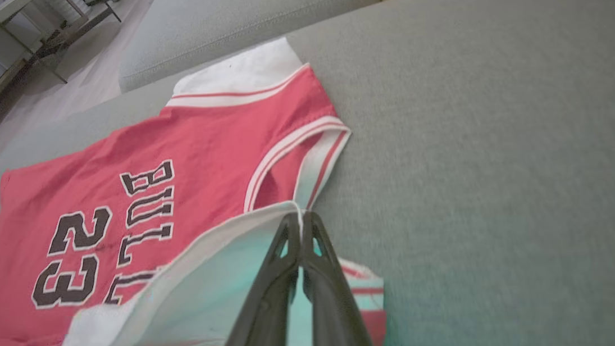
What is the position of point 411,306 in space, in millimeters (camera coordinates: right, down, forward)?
(56, 72, 143)

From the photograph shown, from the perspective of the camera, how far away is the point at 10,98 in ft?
6.68

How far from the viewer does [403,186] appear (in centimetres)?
18.1

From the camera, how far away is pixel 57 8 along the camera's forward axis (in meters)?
2.58

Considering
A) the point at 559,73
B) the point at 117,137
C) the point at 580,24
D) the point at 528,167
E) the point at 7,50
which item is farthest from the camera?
the point at 7,50

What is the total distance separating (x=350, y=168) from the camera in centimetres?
19.9

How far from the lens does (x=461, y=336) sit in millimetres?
131

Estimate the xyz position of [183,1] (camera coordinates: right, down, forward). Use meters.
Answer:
(-0.268, -0.368, 0.612)

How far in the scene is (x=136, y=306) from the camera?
130mm

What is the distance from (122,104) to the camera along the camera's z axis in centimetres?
38.7

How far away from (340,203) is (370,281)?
0.06 metres

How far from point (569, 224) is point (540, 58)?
0.14 meters

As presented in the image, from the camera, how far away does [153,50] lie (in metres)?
0.56

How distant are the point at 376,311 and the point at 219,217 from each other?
0.12 metres

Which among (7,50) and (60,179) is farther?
(7,50)

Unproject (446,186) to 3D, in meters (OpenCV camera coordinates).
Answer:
(0.086, 0.008, 0.173)

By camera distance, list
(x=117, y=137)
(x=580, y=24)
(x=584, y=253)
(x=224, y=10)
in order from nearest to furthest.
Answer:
(x=584, y=253), (x=580, y=24), (x=117, y=137), (x=224, y=10)

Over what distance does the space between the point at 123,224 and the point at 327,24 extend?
0.31m

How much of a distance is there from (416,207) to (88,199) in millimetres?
300

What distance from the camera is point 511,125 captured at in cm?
18.6

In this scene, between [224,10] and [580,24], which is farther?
[224,10]

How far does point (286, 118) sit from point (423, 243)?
0.455 feet

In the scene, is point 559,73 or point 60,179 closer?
point 559,73
